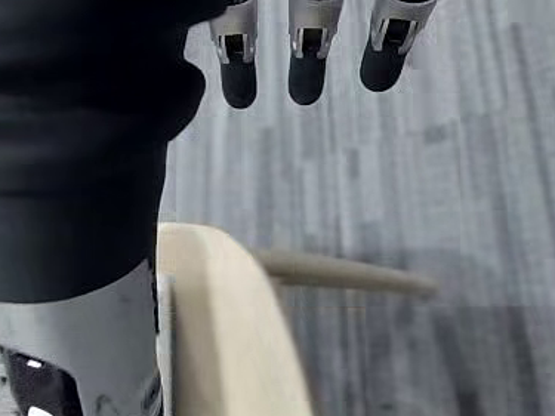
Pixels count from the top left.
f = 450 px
Along the camera's viewing axis, the spot at [401, 114] is 0.70 m out.
Along the camera's viewing axis, the spot at [318, 190] is 0.76 m out.
Along the camera's viewing axis, the spot at [215, 384] is 0.26 m out.
Along the camera's viewing axis, the spot at [255, 262] is 0.28 m out.
